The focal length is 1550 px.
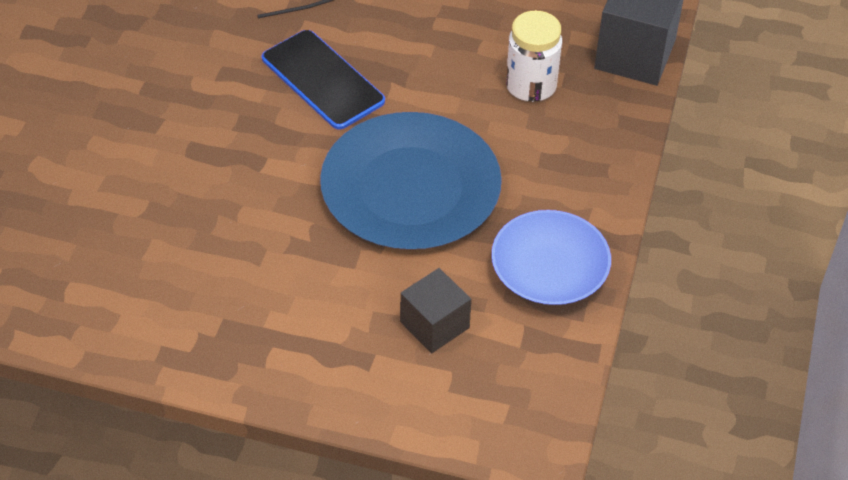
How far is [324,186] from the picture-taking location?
1708 millimetres

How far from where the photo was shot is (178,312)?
1.619 metres

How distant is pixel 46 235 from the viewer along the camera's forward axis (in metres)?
1.680

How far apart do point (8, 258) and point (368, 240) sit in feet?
1.264

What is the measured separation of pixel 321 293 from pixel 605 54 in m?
0.463

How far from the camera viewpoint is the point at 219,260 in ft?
5.455

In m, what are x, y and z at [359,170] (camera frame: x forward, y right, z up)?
(1.738, -0.072, 0.078)

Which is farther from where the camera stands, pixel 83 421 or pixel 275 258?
pixel 83 421

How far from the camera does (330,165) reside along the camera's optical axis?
1729 mm

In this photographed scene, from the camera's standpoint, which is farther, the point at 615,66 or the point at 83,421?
the point at 83,421

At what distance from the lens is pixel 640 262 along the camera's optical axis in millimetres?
2697

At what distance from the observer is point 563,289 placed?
5.382ft

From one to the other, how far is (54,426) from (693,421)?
1022 millimetres

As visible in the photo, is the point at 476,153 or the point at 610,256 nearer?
the point at 610,256

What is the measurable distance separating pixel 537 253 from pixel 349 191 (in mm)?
220

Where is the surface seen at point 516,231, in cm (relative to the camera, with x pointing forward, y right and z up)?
(167.1, 10.0, 0.9)

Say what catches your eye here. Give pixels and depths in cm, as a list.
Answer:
- block [435,310]: 156.2 cm
- jar [534,56]: 175.3 cm

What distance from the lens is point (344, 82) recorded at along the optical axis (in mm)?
1820
